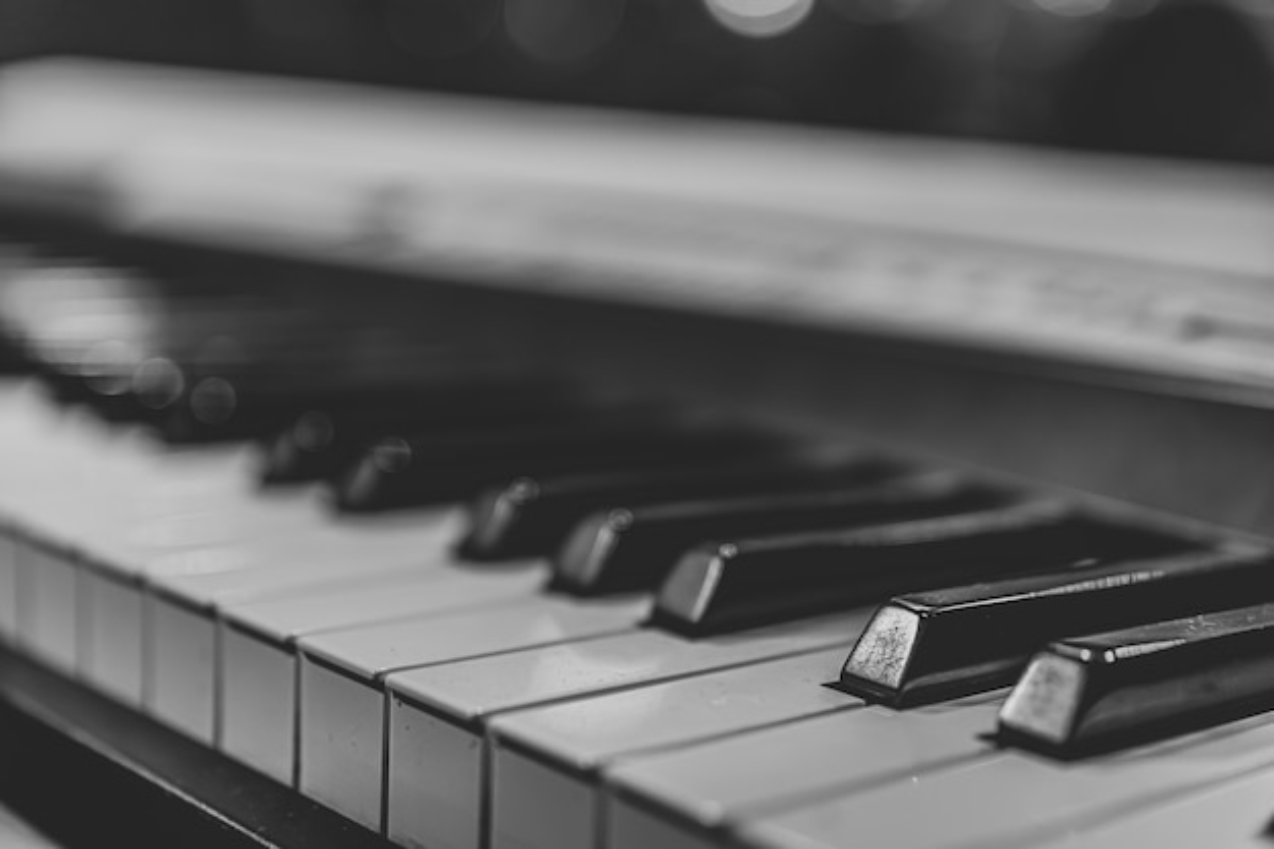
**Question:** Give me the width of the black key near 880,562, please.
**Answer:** Approx. 1cm.

